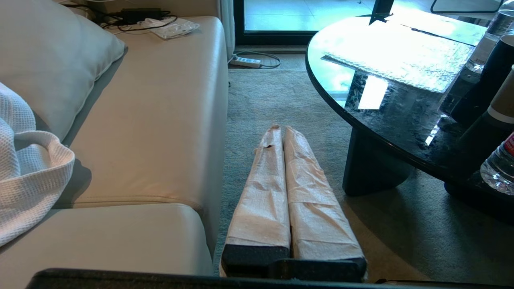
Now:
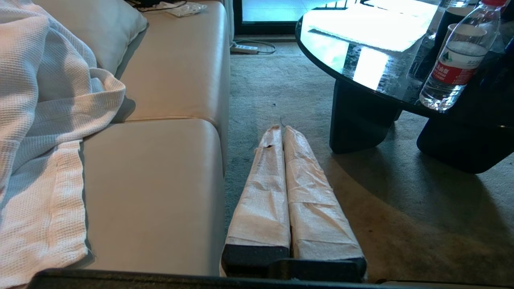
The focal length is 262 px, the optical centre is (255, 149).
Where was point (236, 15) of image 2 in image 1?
[238, 24]
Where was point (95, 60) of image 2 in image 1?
[34, 118]
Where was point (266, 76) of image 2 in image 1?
[269, 94]
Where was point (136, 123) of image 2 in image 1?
[86, 211]
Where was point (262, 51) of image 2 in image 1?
[265, 65]
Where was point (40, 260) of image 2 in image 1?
out of view
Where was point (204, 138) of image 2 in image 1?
[179, 240]
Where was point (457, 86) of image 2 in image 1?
out of view
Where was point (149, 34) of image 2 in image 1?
[127, 62]
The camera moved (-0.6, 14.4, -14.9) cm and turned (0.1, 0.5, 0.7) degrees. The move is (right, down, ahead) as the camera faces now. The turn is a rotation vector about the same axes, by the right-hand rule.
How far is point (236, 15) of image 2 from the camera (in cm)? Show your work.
In image 1: (238, 24)
Lens distortion: small
Corrected for the turn = (238, 24) rotated by (-0.1, -0.5, -0.7) degrees = (234, 25)
Shift in y = 25 - 15 = 10 px
Pixels from centre = 25 - 149 = -124 px
Depth = (focal length * move down - pixels from centre * move ahead) / shift = (262 * 14.4 - (-124) * (-14.9)) / 10 = (3772.8 - 1847.6) / 10 = 1925.2 / 10 = 192.5 cm
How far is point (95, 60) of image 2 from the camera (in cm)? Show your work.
In image 1: (34, 118)
Lens distortion: small
Corrected for the turn = (34, 118) rotated by (-0.1, -0.5, -0.7) degrees = (30, 121)
Shift in x = 30 - 95 = -65 px
Pixels from centre = 30 - 255 = -225 px
Depth = (focal length * move right - pixels from centre * move ahead) / shift = (262 * (-0.6) - (-225) * (-14.9)) / (-65) = (-157.2 - 3352.5) / (-65) = -3509.7 / (-65) = 54.0 cm
